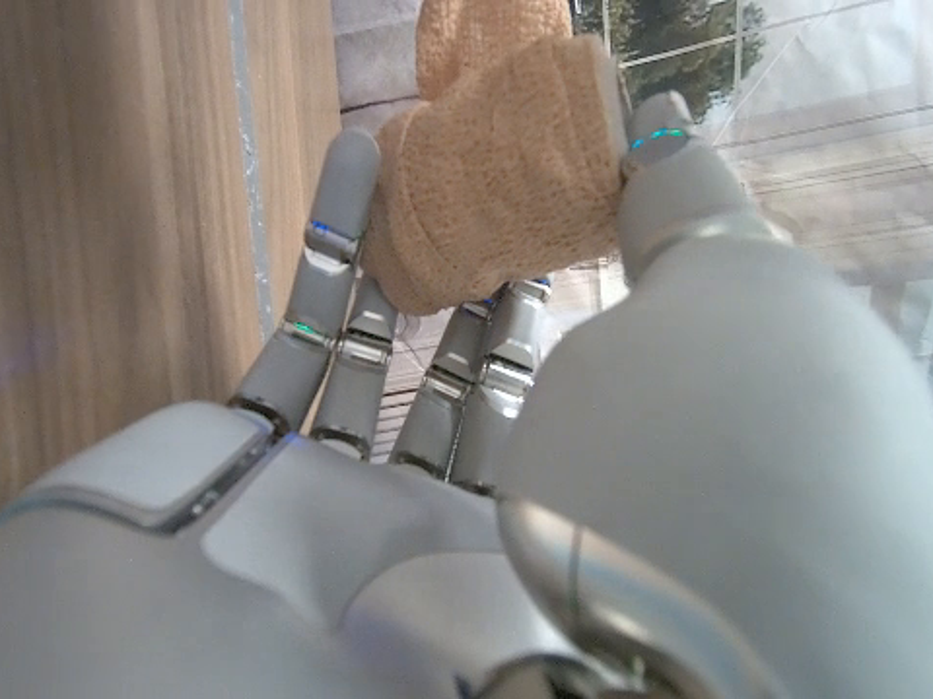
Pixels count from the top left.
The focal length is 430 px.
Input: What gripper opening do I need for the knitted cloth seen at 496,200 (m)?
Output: Just about 0.062m.
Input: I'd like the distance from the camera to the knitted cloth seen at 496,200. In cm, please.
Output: The knitted cloth seen at 496,200 sits about 10.2cm away.
